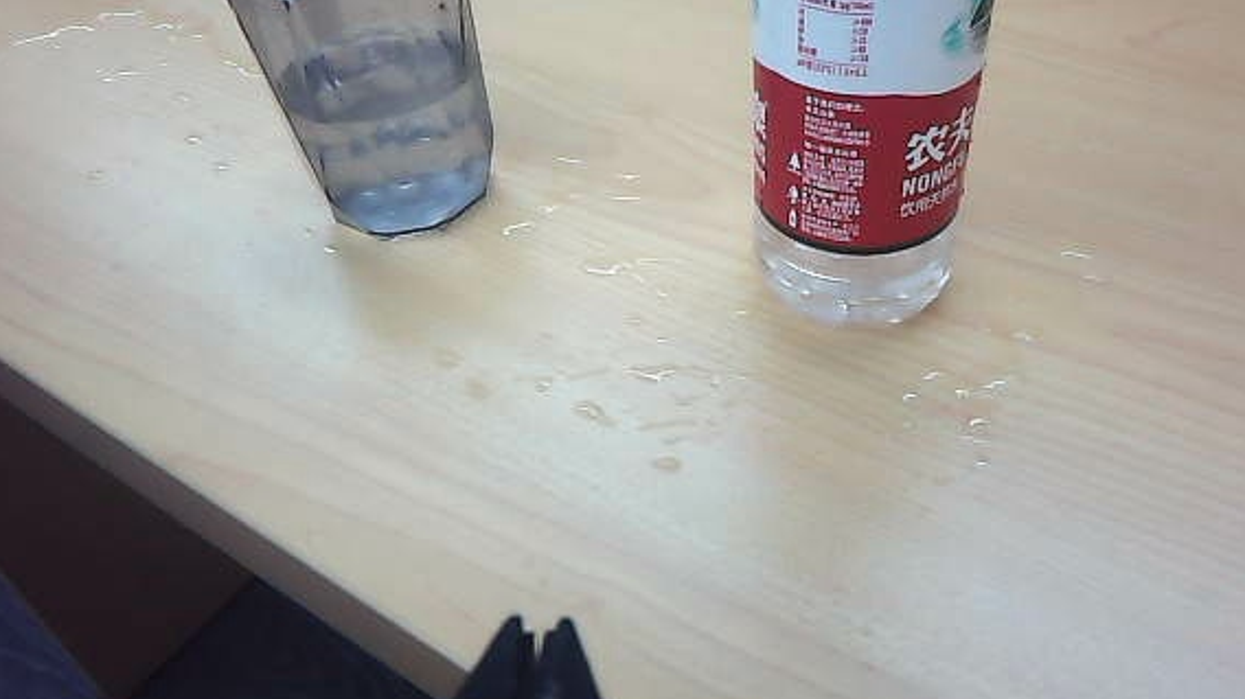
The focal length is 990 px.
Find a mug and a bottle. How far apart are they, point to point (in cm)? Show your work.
Mug: at (371, 79), depth ≈ 33.2 cm
Bottle: at (875, 58), depth ≈ 24.5 cm
Difference across the image ≈ 14.7 cm
Depth difference = 33.2 − 24.5 = 8.7 cm
Total distance = √(difference across the image² + depth difference²) = √(14.7² + 8.7²) = 17.1 cm
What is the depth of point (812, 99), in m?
0.260
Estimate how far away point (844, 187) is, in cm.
27.6
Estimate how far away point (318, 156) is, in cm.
35.3
